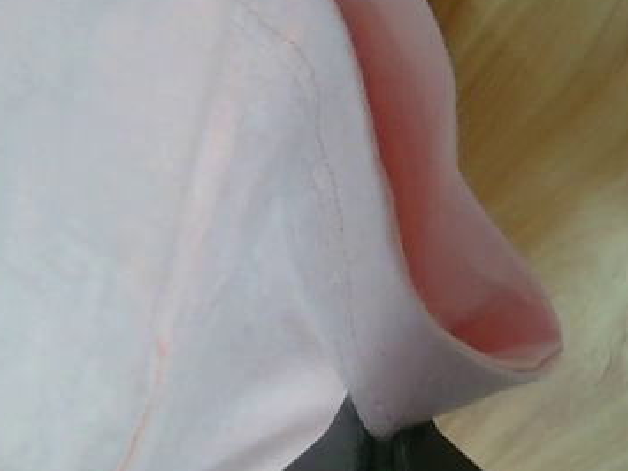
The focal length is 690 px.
| the point at 437,457 to the point at 543,193 straight line (cm) | 10.2 |
| hem position in the image | 386,416 |
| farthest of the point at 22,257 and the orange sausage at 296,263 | Not in the image |
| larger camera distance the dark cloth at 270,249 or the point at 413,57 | No dark cloth in view |
| the point at 161,363 distance to camera (cm) | 30.3 |
